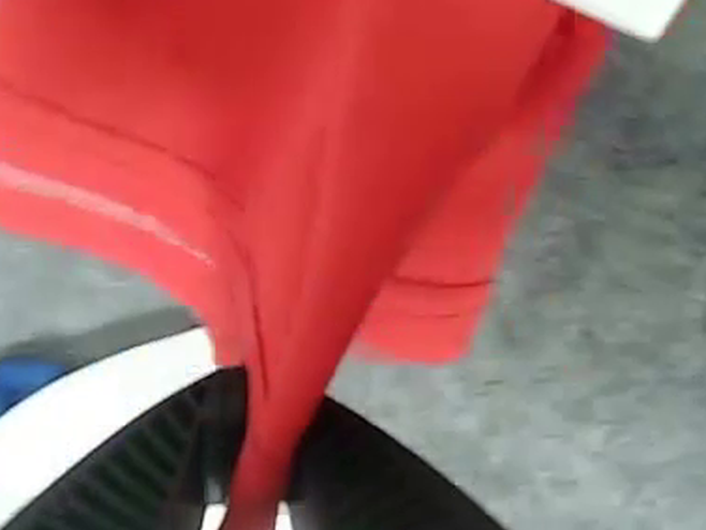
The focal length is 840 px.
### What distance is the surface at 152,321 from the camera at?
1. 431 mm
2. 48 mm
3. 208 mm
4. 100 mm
3.

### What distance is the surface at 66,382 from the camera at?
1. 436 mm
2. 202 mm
2.

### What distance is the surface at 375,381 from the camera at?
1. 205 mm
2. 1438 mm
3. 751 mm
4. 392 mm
1.

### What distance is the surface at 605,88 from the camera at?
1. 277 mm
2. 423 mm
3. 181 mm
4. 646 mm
3.

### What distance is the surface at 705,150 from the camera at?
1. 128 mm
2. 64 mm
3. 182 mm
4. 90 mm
3.

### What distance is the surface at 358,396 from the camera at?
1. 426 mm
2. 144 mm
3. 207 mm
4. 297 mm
3.

